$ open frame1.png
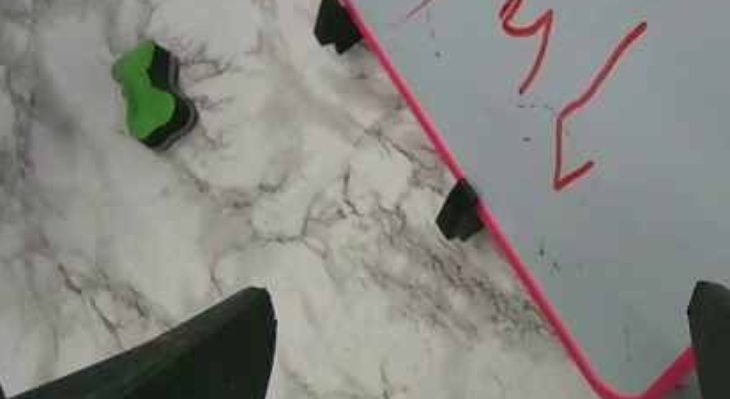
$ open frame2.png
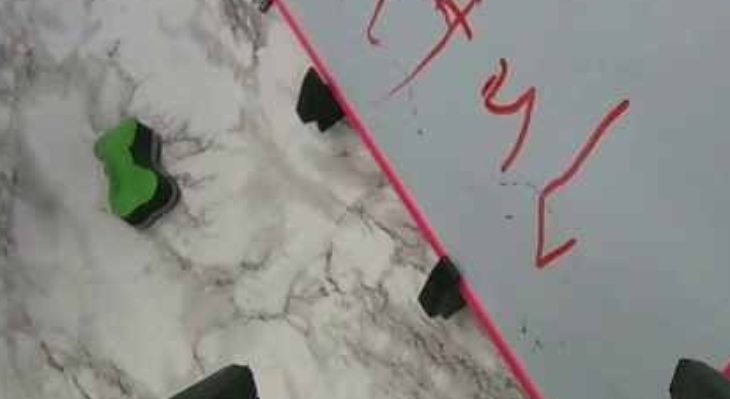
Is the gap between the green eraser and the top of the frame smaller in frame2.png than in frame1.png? No.
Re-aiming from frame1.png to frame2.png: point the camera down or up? Up.
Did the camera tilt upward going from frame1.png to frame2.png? Yes.
